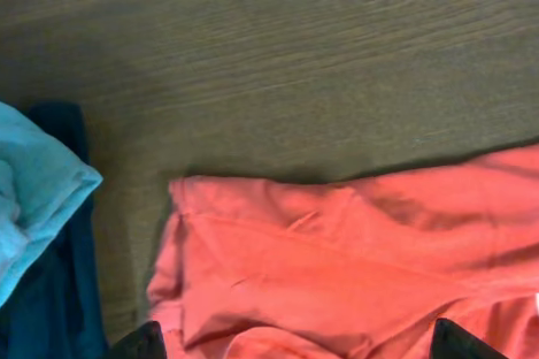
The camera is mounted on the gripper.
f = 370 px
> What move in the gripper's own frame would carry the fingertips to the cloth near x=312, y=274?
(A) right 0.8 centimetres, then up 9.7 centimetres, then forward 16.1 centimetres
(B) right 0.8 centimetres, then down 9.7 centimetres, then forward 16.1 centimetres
(B)
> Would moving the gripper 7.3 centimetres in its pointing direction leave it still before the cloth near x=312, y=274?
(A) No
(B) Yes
(B)
